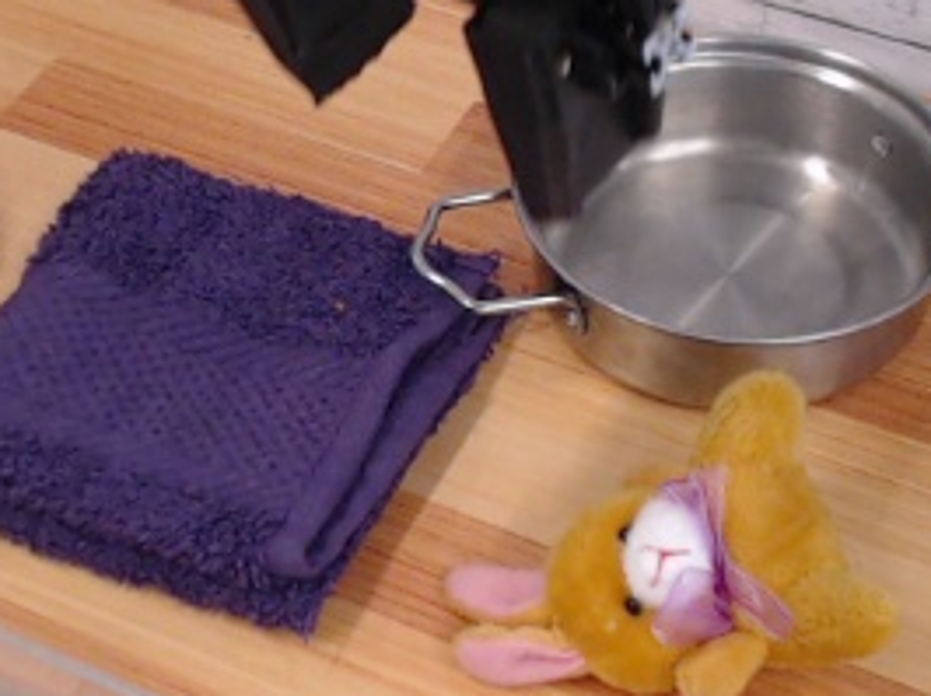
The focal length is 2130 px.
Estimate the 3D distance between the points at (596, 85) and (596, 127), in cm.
2.2
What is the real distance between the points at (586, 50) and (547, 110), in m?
0.01
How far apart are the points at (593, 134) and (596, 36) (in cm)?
3.3
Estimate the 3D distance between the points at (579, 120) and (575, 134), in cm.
0.2
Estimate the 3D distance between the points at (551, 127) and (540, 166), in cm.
1.4
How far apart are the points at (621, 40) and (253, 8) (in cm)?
8.2
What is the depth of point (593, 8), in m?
0.29
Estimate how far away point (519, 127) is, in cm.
31.0
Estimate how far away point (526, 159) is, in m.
0.32
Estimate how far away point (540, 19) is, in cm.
29.2
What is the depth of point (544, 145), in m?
0.31
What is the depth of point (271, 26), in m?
0.35
